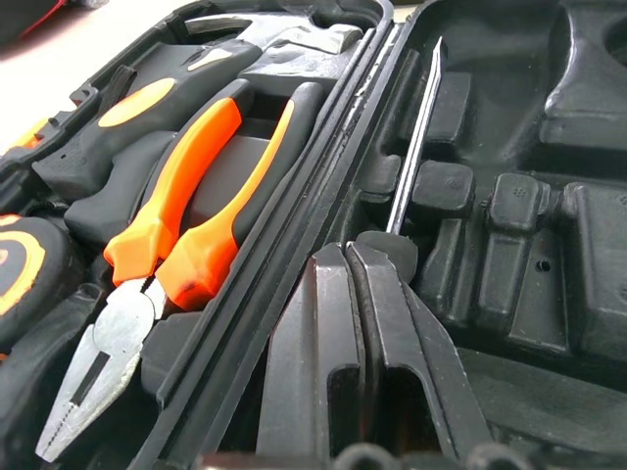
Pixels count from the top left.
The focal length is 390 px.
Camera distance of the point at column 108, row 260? That's 5.0 inches.
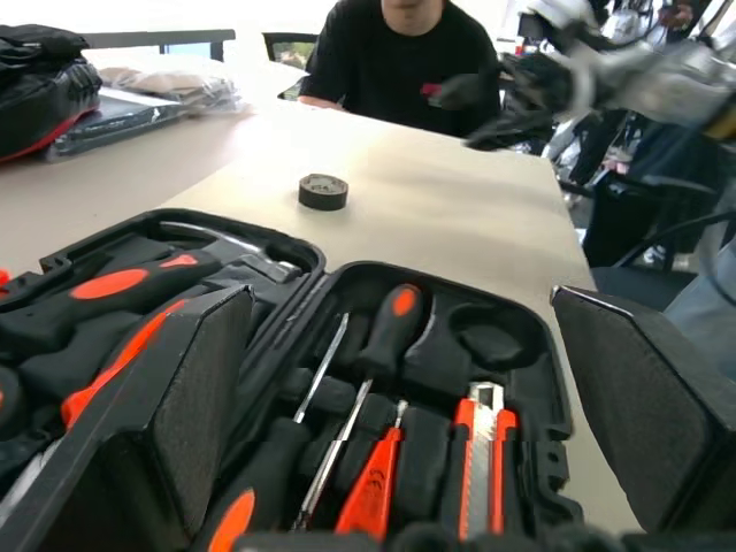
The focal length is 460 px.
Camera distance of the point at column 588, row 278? That's 15.7 inches.
